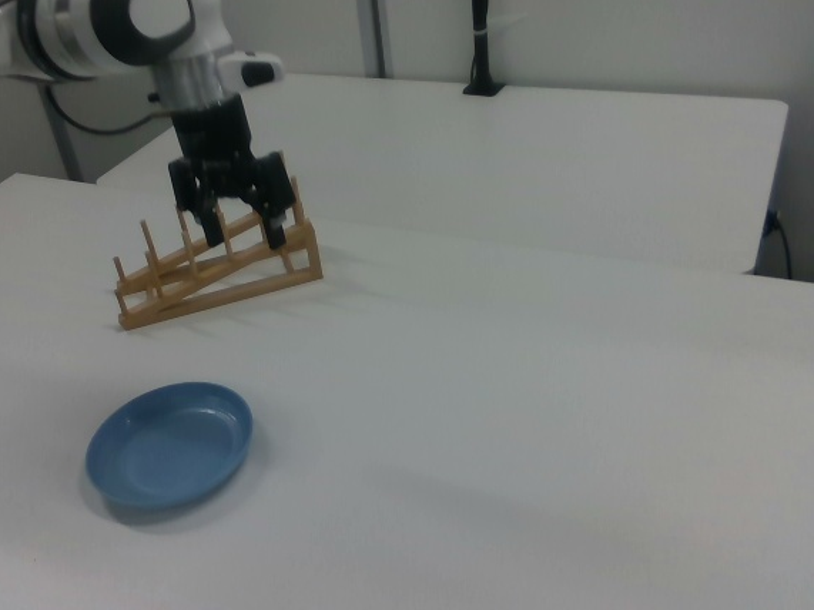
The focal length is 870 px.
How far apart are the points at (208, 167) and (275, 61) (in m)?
0.136
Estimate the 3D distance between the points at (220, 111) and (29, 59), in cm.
18.2
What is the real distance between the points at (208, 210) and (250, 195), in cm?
8.8
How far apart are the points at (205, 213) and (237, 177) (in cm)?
8.3
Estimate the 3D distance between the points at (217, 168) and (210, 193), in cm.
3.5
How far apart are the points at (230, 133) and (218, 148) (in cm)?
2.0
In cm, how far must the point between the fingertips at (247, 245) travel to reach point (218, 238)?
4.3
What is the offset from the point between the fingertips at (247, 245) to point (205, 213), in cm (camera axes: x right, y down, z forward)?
-4.7, -3.7, 0.6
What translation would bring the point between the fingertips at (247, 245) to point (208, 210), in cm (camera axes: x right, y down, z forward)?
-4.4, -4.0, 1.0
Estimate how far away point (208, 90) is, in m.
0.848
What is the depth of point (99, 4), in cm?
73.1
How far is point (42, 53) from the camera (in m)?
0.783
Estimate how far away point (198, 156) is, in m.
0.880
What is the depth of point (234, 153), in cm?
88.9
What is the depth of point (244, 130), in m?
0.891
